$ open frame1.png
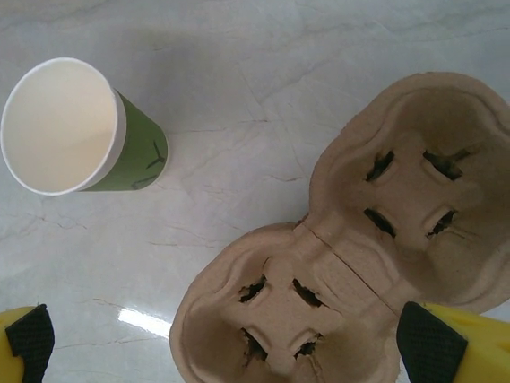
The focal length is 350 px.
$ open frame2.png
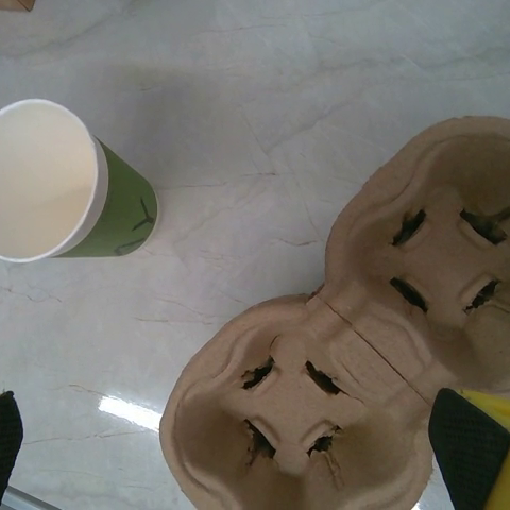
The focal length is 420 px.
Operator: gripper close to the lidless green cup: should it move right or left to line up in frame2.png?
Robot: left
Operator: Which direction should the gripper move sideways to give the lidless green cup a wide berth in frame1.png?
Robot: right
